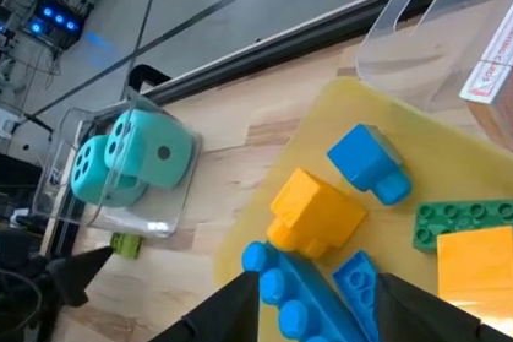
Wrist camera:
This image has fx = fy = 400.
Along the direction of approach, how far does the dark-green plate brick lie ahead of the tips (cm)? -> 13.3 centimetres.
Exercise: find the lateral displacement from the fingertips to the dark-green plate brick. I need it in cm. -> Right by 10.4 centimetres.
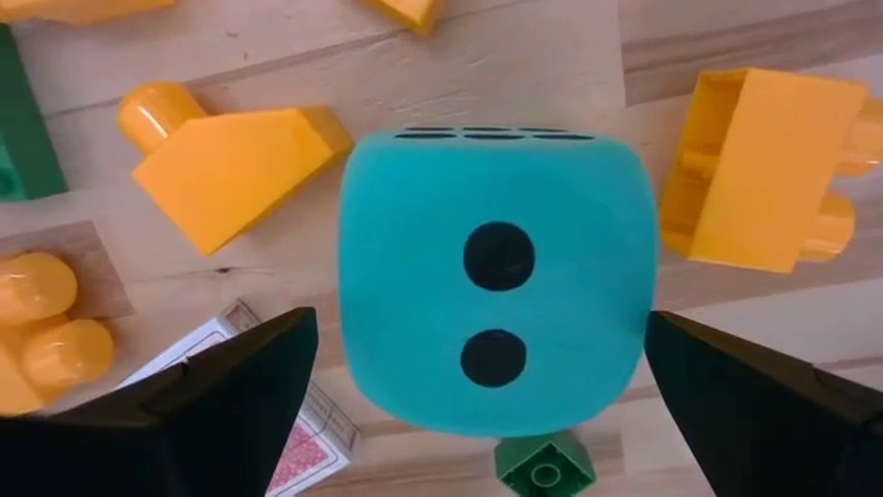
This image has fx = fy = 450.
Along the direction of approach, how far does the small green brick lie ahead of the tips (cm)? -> 6.2 centimetres.
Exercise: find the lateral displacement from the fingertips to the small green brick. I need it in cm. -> Right by 3.7 centimetres.
